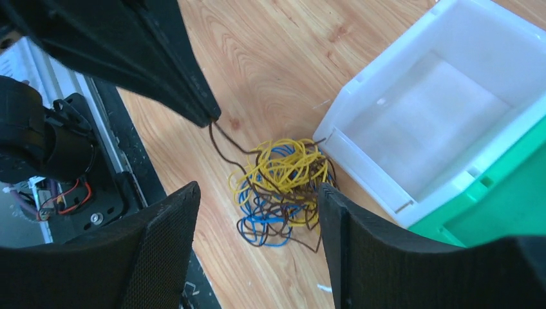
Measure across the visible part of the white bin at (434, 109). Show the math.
Physical size ≈ 12.0 cm
Edges: (391, 45), (497, 158)
Apparent size = sqrt((497 - 391)^2 + (158 - 45)^2) = 155 px
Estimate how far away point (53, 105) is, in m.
0.365
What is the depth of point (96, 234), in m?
0.078
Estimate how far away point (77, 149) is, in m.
0.325
